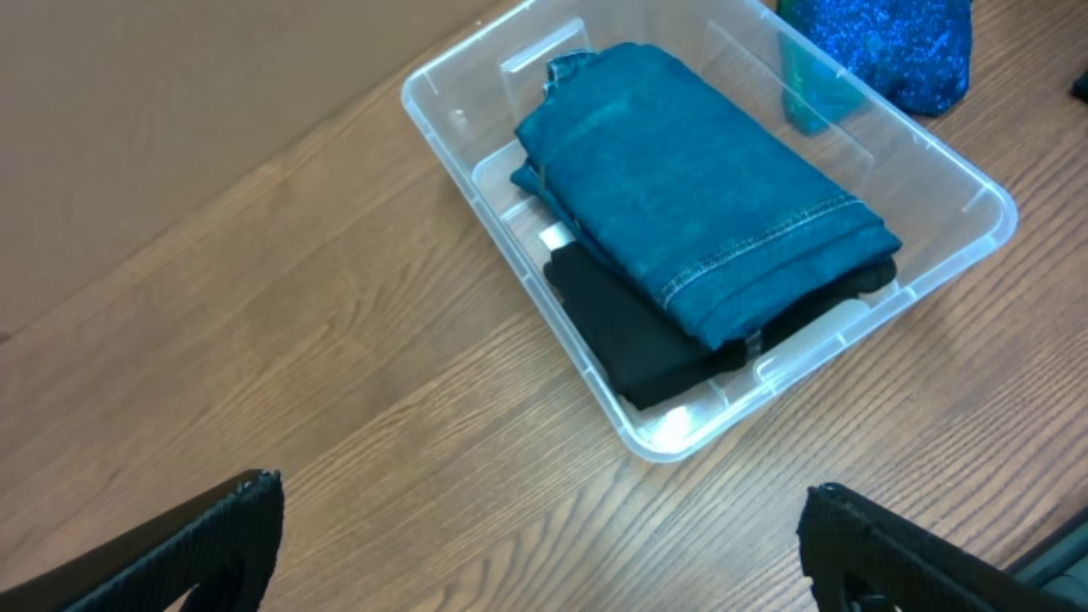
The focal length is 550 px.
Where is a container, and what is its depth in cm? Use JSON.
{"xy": [470, 94], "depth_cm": 50.9}
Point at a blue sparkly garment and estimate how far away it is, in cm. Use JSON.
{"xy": [896, 41], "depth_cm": 48.9}
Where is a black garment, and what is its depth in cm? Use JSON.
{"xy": [655, 359], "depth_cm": 40.6}
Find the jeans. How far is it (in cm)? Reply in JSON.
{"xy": [697, 204], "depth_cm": 41.9}
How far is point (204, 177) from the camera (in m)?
0.65
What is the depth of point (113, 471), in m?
0.56
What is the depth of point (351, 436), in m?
0.51
